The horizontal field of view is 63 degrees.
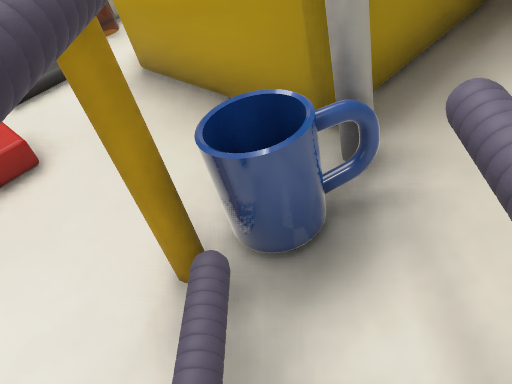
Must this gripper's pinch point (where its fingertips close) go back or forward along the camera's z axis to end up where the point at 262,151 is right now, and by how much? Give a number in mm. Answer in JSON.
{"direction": "forward", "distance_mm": 40}

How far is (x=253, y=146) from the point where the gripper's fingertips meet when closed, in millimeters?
102

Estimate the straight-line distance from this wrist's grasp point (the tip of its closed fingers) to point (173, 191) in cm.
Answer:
7.0

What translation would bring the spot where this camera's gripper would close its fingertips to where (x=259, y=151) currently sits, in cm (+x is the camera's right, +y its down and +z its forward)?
(0.1, 0.3, 4.0)

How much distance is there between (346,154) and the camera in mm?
269

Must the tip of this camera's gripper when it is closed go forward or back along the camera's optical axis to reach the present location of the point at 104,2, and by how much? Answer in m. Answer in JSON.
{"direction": "back", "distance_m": 0.038}

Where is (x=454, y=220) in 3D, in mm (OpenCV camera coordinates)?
(104, 15, 218)

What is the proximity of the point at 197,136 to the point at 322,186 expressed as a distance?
71 millimetres

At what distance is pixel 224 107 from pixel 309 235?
82 mm

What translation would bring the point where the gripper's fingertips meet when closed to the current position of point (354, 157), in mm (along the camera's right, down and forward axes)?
(55, 1, 94)

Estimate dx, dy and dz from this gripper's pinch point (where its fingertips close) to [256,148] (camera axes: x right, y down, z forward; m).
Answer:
(0.000, -0.005, 0.103)

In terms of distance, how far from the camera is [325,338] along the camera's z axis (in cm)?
18.5

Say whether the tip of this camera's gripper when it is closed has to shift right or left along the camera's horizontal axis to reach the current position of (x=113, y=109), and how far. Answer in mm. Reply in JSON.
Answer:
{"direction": "left", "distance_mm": 55}

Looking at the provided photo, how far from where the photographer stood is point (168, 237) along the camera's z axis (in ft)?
0.665

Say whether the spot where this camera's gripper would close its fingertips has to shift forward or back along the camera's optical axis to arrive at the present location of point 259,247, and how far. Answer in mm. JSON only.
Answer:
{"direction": "forward", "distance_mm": 84}

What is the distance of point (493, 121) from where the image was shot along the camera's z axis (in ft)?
0.344

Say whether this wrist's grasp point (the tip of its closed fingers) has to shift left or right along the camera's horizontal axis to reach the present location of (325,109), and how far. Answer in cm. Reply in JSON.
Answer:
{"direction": "right", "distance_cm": 3.4}

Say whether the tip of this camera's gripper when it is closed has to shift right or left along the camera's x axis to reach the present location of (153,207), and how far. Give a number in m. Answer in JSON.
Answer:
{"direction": "left", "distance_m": 0.048}

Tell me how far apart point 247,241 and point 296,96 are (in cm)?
8.1

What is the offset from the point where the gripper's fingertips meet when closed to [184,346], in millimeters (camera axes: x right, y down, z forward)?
(-25, 73, 2)
